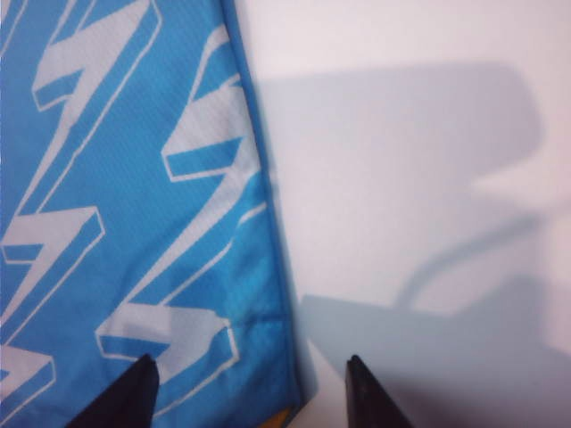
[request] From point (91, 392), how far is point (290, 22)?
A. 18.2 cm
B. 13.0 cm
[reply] A. 18.2 cm
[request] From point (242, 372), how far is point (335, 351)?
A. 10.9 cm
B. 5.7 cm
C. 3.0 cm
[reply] C. 3.0 cm
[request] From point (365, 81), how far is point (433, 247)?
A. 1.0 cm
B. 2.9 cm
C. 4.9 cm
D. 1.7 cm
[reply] C. 4.9 cm
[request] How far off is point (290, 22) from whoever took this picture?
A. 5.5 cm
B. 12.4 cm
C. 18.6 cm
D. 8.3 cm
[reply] B. 12.4 cm
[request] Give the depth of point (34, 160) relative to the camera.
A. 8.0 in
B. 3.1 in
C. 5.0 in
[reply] A. 8.0 in
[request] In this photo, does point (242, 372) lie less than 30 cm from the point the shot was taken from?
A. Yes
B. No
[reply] A. Yes
